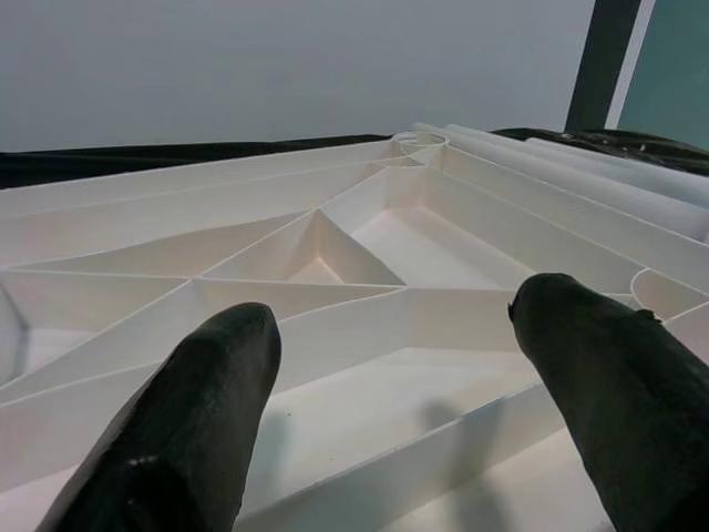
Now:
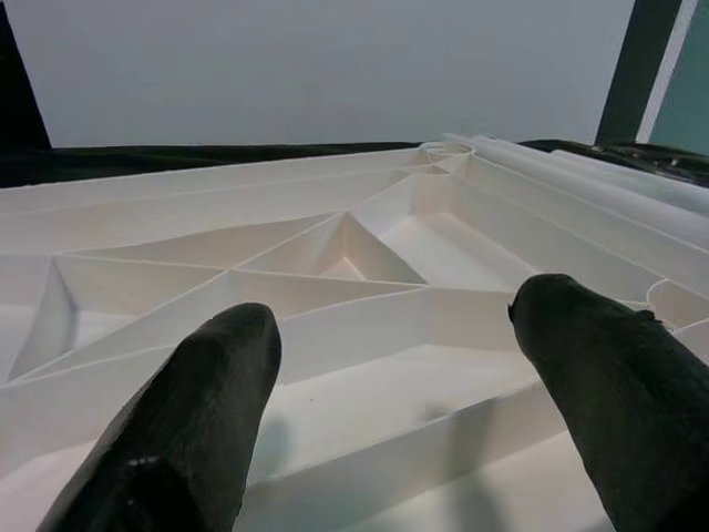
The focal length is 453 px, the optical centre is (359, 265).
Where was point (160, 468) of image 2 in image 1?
on the gripper
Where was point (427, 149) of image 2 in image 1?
[399, 140]
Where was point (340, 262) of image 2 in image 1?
[314, 263]
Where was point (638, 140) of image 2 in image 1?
[607, 126]
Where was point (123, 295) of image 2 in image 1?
[79, 310]
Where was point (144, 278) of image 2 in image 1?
[101, 291]
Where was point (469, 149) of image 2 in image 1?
[442, 139]
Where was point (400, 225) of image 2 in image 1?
[375, 221]
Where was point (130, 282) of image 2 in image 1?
[85, 296]
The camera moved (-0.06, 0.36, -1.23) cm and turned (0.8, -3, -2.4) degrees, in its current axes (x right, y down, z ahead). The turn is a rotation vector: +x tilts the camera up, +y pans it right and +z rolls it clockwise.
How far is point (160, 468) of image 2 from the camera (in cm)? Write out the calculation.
In image 1: it moves with the camera, so can't triangulate
Depth ~ 5.5 cm
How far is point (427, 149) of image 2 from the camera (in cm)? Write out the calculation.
In image 1: (399, 140)
Lens distortion: small
With the camera's turn undone = (399, 140) rotated by (-0.8, 3, 2.4) degrees = (428, 148)
Disparity in x = 428 - 427 = 1 px, too small to triangulate
Depth ~ 41.6 cm
